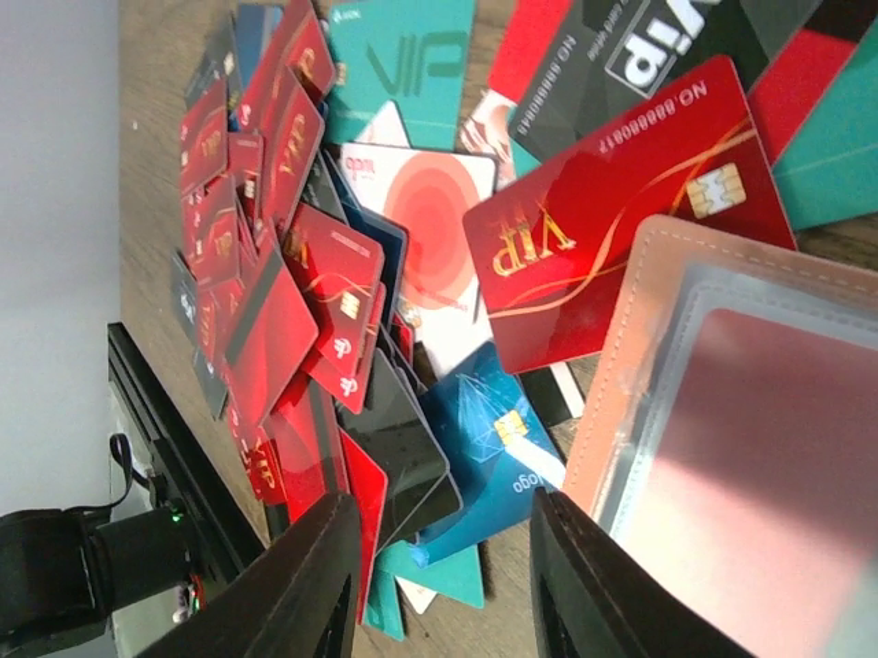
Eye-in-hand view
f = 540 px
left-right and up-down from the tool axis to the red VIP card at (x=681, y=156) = Right 2 inches and up 2 inches.
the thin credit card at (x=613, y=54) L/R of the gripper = Right.
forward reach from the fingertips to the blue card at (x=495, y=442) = 3 inches.
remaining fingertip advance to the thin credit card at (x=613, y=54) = 3 inches.
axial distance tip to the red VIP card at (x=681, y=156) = 2 inches.
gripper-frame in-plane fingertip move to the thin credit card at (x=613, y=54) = Right 2 inches and up 3 inches.
